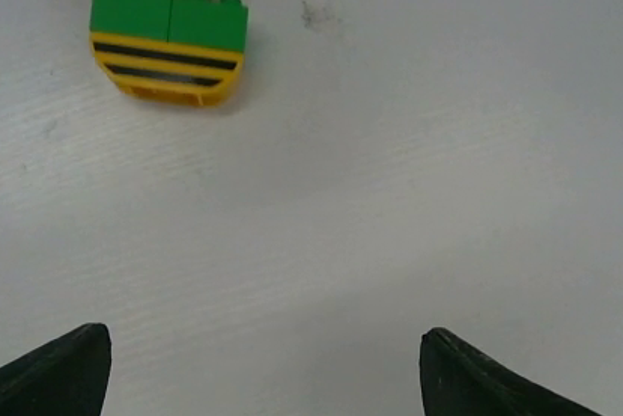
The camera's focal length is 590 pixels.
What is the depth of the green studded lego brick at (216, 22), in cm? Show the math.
Real size ≈ 3.1 cm
Edge pixels: (170, 18), (245, 25)
Apparent size = √((245 − 170)² + (25 − 18)²) = 75 px
Depth = focal length × real size ÷ apparent size = 590 × 3.1 ÷ 75 = 24.4 cm
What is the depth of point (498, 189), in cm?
28.9
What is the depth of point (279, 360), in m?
0.287
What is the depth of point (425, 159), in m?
0.285
